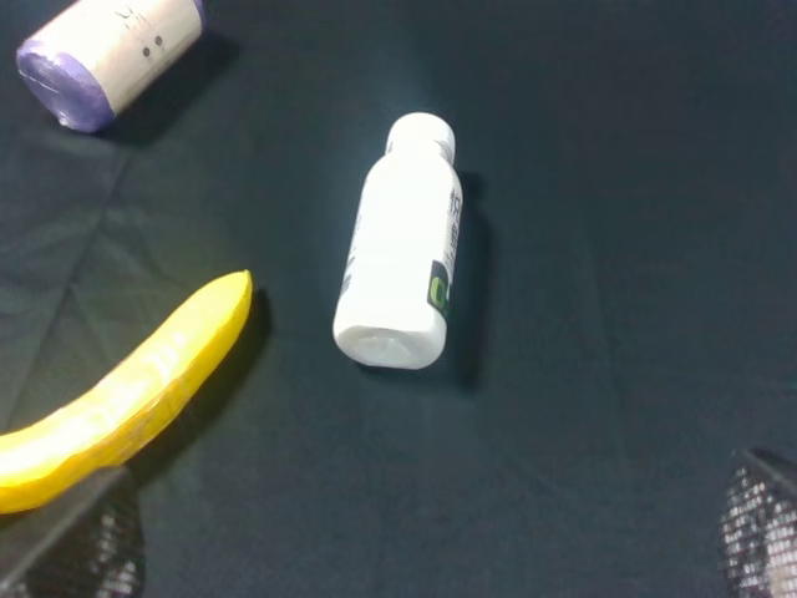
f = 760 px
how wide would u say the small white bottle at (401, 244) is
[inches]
For the small white bottle at (401, 244), the width is 2.3in.
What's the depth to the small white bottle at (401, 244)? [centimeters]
From where the picture was taken, the small white bottle at (401, 244) is about 39.8cm away.
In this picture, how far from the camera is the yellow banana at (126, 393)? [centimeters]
The camera sees the yellow banana at (126, 393) at a depth of 35.6cm.
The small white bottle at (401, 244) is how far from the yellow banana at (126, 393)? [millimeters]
The small white bottle at (401, 244) lies at a distance from the yellow banana at (126, 393) of about 153mm.
